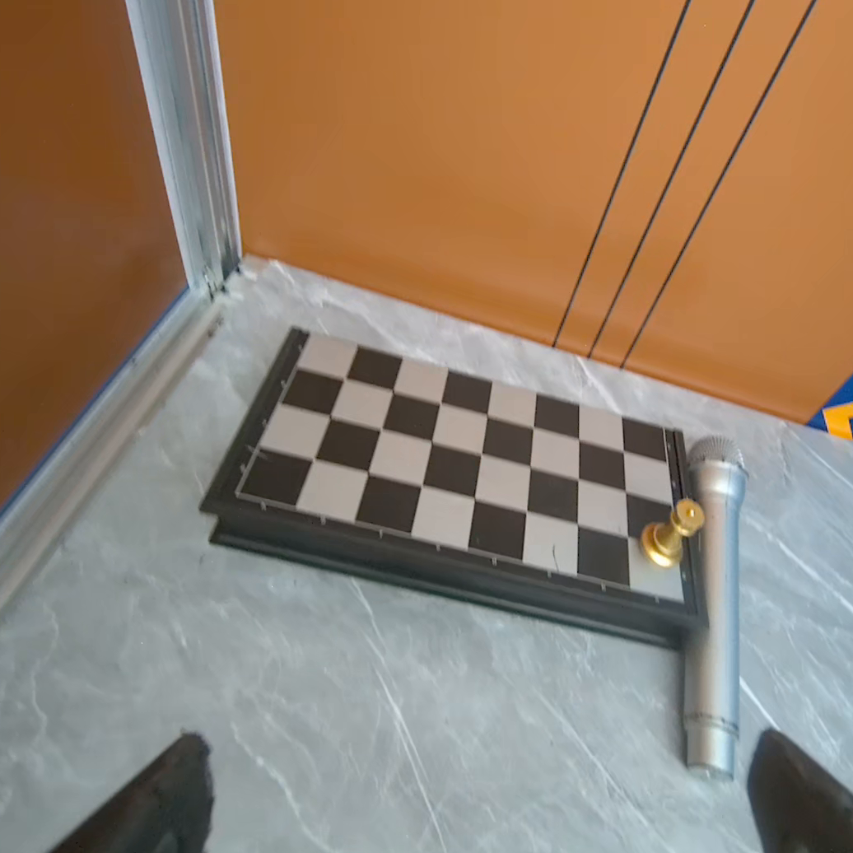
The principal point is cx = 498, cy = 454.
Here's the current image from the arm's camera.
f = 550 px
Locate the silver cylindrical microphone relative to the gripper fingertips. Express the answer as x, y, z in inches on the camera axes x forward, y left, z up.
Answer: (12.7, -7.1, 1.2)
